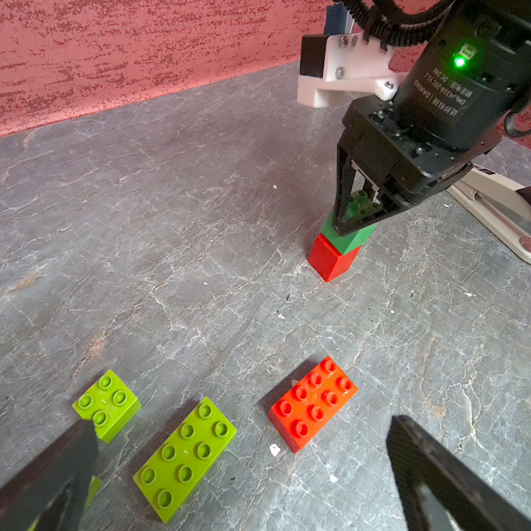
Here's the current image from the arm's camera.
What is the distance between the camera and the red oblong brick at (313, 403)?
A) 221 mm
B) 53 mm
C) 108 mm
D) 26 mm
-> A)
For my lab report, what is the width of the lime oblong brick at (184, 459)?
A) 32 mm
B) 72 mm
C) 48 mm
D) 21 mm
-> A)
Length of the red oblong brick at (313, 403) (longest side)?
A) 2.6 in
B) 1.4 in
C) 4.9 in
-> A)
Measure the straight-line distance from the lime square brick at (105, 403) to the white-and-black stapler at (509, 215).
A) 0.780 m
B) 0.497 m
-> B)
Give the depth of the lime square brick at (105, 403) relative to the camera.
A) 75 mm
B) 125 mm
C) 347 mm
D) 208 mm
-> D)
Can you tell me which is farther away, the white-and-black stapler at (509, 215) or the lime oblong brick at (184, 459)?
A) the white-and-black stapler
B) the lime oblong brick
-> A)
